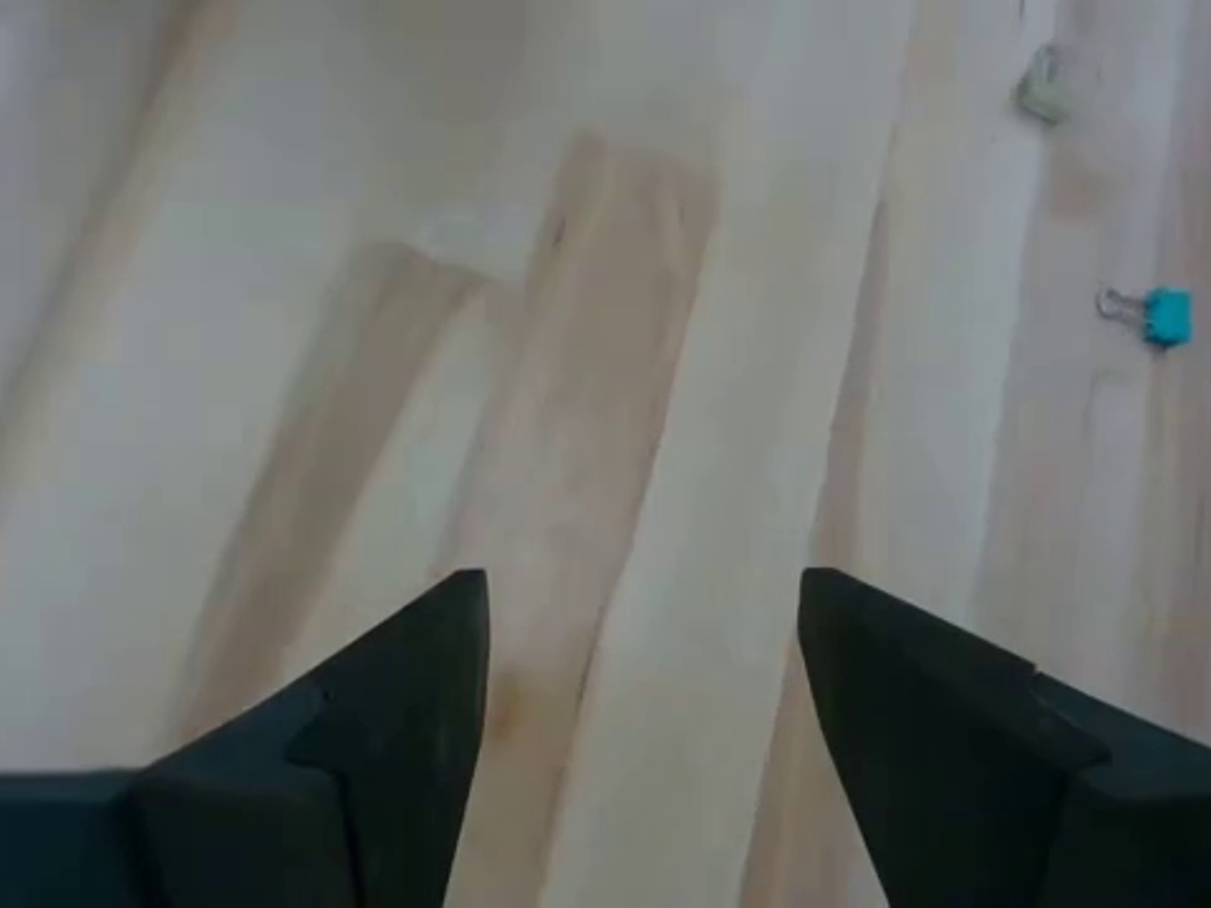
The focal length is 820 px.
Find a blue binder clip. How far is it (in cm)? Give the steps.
Location: (1156, 314)
Opposite edges: (1111, 317), (1192, 317)
Size in the image = 1192 - 1111 = 81 px
True size ≈ 2.3 cm
Distance = focal length · true size / size in the image = 820 · 2.3 / 81 = 23.3 cm
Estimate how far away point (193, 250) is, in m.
0.191
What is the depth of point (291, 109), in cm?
20.2
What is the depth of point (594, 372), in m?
0.202
